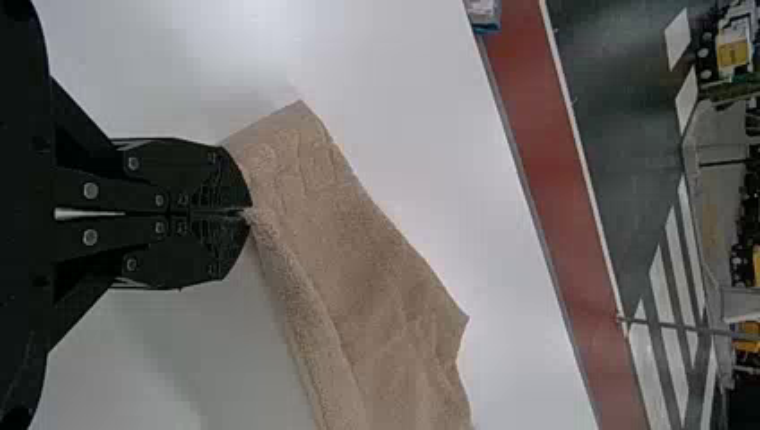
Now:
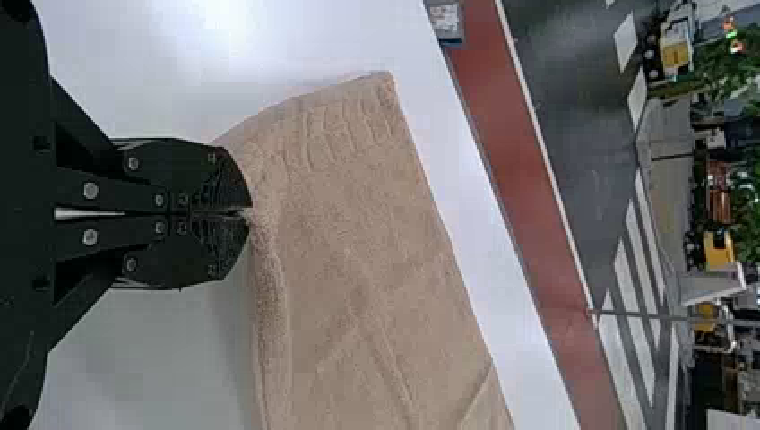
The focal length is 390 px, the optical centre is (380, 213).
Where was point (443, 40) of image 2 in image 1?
[478, 25]
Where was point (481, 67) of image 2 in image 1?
[517, 57]
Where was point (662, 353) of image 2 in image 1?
[698, 371]
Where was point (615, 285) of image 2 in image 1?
[650, 294]
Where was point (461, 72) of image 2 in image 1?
[496, 62]
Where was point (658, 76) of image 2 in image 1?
[712, 76]
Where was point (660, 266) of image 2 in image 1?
[701, 278]
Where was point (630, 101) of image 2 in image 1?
[677, 102]
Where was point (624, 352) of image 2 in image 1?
[656, 365]
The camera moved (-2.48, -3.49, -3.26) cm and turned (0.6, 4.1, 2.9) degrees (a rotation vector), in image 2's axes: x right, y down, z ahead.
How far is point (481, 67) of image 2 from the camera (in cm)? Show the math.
Same point in image 1: (517, 57)
Lens distortion: small
Corrected for the turn = (517, 57) rotated by (-0.6, -4.1, -2.9) degrees = (478, 59)
Parallax in y = 59 − 67 = -8 px, too small to triangulate
Depth ≈ 239.0 cm
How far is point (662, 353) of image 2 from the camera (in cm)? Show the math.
Same point in image 1: (698, 371)
Lens distortion: small
Corrected for the turn = (698, 371) rotated by (-0.6, -4.1, -2.9) degrees = (662, 352)
Parallax in y = 352 − 353 = -1 px, too small to triangulate
Depth ≈ 542.6 cm
